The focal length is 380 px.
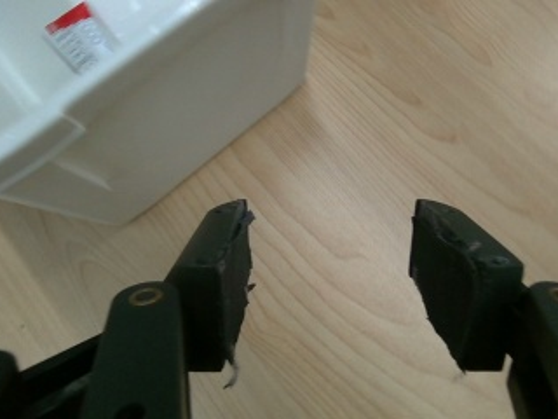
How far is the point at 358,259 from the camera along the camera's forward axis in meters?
0.217

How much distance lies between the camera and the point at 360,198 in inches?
8.83

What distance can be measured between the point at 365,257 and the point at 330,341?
5.1cm

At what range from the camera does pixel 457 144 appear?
228 millimetres

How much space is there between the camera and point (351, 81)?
9.44 inches

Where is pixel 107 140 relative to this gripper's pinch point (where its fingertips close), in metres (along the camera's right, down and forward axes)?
(-0.081, -0.033, 0.037)

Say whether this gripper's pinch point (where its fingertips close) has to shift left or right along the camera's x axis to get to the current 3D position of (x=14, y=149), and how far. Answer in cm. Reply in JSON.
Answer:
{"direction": "left", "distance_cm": 9.4}

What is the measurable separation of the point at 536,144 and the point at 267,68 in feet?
0.566

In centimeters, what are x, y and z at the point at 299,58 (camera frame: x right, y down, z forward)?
(1.1, -8.2, 20.5)

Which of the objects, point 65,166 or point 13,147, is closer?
point 13,147

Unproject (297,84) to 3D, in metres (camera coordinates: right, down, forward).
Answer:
(0.012, -0.077, 0.234)

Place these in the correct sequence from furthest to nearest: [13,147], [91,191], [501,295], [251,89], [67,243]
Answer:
[67,243] > [251,89] > [91,191] > [13,147] > [501,295]

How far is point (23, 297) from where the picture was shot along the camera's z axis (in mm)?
221

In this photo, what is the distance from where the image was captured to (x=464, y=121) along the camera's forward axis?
0.758ft

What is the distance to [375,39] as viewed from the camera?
245 mm

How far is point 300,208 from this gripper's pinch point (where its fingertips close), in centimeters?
11.3

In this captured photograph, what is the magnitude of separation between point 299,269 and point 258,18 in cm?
13.1

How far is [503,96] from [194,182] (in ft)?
0.662

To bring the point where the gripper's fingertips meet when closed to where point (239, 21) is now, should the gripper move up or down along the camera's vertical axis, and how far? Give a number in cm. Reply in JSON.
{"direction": "up", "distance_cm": 7.7}

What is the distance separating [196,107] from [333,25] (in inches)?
5.14

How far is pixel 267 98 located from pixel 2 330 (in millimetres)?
196

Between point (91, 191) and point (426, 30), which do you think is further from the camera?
point (426, 30)

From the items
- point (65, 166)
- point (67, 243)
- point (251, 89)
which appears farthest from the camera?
point (67, 243)

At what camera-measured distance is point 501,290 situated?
0.066 m

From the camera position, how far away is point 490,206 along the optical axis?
8.64 inches

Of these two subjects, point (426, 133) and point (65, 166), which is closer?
point (65, 166)

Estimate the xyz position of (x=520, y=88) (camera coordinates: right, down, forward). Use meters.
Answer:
(0.156, -0.078, 0.234)
